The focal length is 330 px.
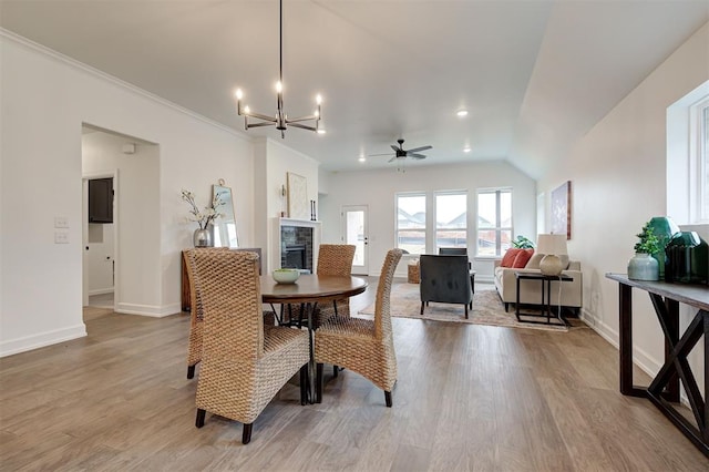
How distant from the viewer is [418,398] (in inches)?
83.7

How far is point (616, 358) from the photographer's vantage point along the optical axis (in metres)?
2.79

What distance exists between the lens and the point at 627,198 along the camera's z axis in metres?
2.86

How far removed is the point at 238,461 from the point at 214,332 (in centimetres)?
61

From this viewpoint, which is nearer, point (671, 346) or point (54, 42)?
point (671, 346)

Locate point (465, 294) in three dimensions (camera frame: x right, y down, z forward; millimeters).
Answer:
(1404, 733, 4148)

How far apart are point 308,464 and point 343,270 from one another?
1796 millimetres

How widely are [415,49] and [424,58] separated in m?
0.20

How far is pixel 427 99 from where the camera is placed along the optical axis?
165 inches

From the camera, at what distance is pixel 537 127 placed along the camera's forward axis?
4.76 metres

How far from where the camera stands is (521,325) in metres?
3.81

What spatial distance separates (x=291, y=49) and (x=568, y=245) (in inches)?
179

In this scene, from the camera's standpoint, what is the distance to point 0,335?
2.85 m

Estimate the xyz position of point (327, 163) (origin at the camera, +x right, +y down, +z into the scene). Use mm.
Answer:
(-648, -1733, 7855)

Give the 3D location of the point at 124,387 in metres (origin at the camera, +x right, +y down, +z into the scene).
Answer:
(-1.59, 1.04, 2.27)

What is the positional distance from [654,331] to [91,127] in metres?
5.61

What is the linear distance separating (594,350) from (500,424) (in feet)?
5.97

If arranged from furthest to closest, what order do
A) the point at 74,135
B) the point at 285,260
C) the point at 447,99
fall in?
the point at 285,260 > the point at 447,99 > the point at 74,135

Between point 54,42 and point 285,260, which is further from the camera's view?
point 285,260

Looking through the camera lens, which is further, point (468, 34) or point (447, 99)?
point (447, 99)

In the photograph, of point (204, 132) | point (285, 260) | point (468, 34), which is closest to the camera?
point (468, 34)

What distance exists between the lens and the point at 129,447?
1629 millimetres

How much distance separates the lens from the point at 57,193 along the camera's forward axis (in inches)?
128
